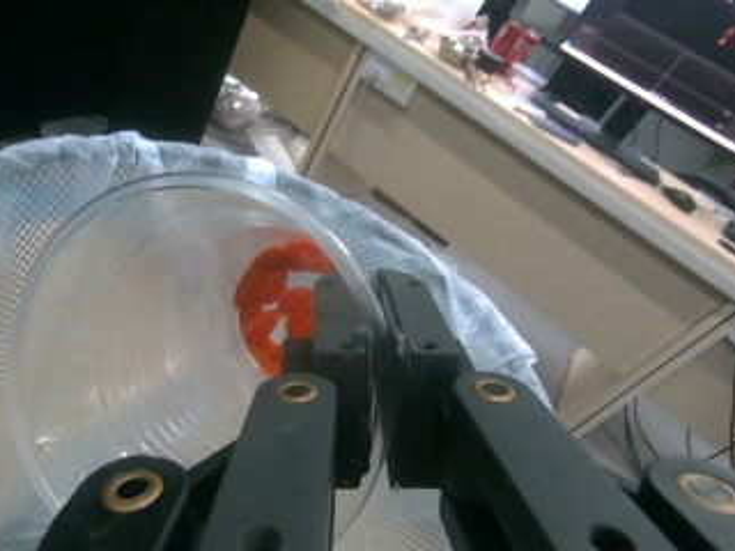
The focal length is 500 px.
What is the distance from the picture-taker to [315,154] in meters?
1.591

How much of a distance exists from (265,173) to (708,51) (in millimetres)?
1591

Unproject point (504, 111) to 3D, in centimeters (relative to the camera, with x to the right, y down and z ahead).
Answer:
(33.6, -40.9, 127.9)

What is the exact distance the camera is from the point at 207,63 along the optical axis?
107.0 centimetres

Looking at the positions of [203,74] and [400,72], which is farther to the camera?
[400,72]

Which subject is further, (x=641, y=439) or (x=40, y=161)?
(x=641, y=439)

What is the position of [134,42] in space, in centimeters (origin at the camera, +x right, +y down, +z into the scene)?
(-43.1, -43.2, 88.0)

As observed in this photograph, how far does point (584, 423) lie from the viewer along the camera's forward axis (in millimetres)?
1536

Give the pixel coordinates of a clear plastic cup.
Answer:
(143,345)

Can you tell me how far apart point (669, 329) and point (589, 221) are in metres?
0.340

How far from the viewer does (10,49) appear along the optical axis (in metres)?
0.760

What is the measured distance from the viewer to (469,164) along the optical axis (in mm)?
1405

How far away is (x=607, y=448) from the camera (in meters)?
1.728

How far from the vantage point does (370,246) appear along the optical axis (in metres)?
0.232

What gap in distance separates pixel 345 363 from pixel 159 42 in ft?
3.398

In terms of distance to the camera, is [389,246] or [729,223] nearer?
[389,246]

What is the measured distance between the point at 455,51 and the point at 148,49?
814mm

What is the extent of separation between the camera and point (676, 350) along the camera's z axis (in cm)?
133.7
